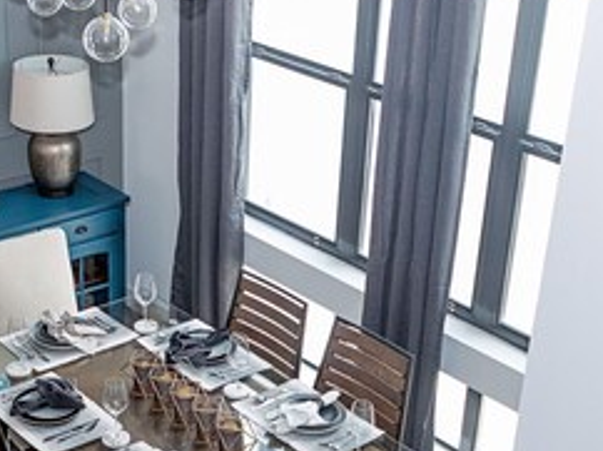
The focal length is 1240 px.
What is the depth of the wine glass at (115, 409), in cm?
457.4
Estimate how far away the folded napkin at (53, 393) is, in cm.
471.5
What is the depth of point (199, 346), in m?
5.062
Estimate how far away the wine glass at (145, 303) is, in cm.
513.7
